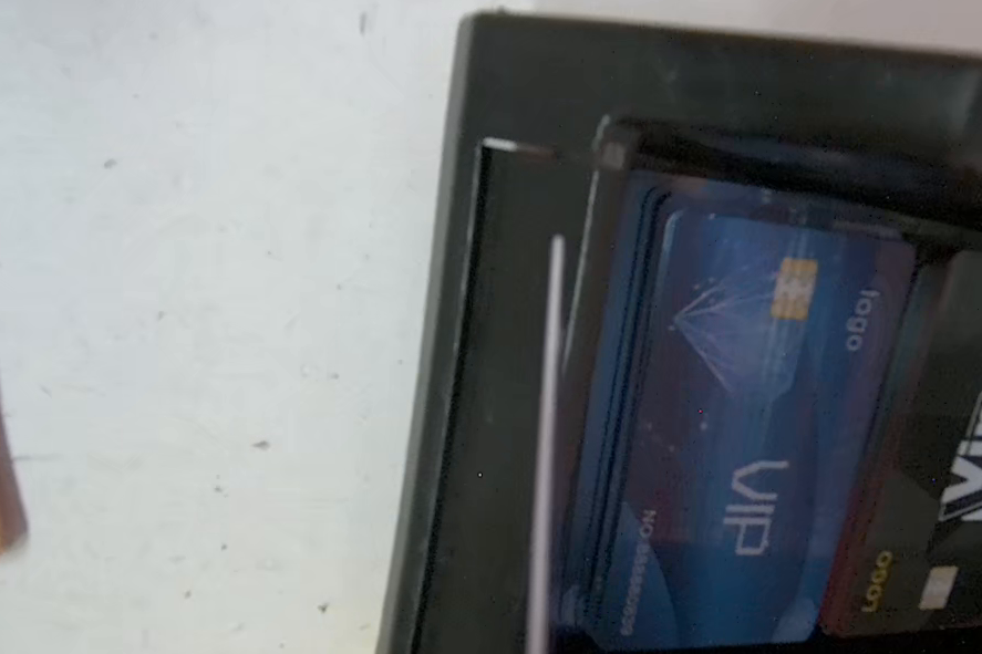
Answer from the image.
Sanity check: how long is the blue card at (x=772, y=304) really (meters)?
roughly 0.085m
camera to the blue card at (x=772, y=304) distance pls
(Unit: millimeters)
roughly 142mm
